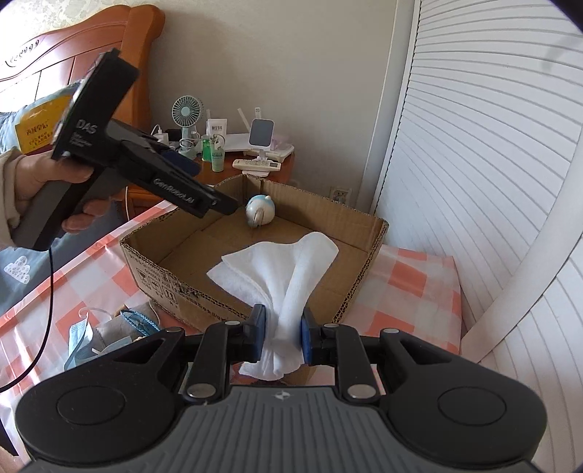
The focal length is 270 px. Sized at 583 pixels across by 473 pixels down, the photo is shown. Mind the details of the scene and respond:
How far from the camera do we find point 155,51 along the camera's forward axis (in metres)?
0.713

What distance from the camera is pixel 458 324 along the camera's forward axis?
1.022ft

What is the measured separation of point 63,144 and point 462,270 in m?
0.526

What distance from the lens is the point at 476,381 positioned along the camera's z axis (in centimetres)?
5.4

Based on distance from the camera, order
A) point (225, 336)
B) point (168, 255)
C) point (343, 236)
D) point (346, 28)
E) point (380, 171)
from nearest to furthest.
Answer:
point (225, 336) → point (168, 255) → point (343, 236) → point (346, 28) → point (380, 171)

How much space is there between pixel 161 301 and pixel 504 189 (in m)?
0.481

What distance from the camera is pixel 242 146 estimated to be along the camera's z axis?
2.651ft

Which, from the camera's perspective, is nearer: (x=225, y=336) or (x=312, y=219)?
(x=225, y=336)

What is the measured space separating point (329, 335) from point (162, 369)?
66mm

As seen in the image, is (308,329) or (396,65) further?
(396,65)

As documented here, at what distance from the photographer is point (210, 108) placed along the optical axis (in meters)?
0.868

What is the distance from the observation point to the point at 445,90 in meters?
0.450

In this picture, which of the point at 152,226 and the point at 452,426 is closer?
the point at 452,426

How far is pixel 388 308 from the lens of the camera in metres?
0.327

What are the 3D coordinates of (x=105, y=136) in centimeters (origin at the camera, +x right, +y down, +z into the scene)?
(-11.5, -7.3, 13.8)

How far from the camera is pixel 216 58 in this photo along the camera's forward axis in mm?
744

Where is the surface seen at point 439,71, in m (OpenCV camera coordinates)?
(0.370, -0.420, 0.462)

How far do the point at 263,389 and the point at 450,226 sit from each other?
507 mm

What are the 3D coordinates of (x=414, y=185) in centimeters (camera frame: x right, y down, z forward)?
(34.1, -16.5, 63.7)

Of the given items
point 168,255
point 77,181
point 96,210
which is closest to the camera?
point 77,181

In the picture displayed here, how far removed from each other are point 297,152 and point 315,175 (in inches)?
4.43

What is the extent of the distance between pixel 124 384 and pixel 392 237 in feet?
2.648

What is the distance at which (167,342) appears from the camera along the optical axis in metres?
0.083
